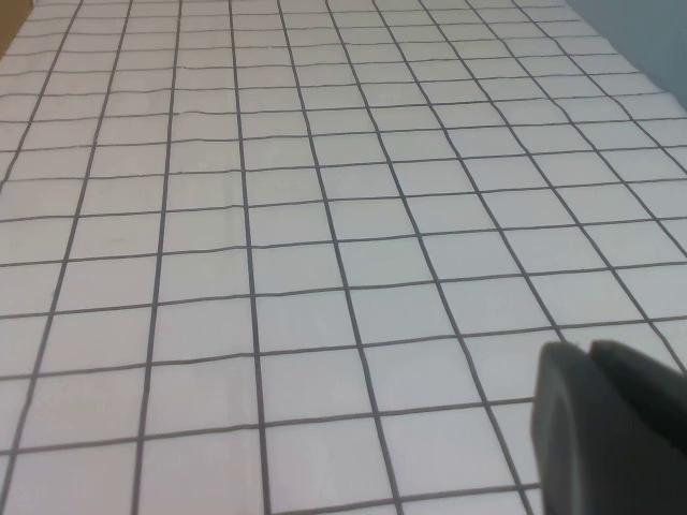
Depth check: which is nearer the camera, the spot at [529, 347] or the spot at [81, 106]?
the spot at [529, 347]

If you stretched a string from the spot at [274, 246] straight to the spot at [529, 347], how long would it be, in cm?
~15.3 cm

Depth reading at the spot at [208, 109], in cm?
~50.5 cm

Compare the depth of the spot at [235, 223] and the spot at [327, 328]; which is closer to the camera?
the spot at [327, 328]

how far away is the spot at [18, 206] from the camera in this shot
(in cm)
~40.1 cm

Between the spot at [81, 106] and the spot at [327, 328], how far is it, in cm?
~30.2 cm

